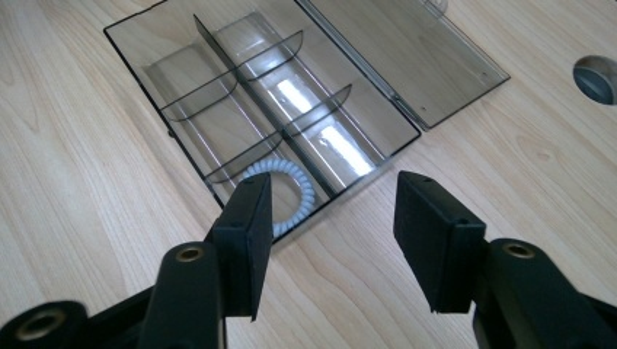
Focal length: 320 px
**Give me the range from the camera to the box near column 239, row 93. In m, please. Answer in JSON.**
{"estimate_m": 0.247}

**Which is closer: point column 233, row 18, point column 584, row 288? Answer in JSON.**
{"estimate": "point column 584, row 288"}

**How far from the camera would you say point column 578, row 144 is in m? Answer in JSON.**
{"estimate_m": 0.248}

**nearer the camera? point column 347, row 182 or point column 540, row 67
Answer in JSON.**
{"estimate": "point column 347, row 182"}

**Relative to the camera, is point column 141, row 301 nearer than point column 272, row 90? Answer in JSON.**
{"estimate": true}

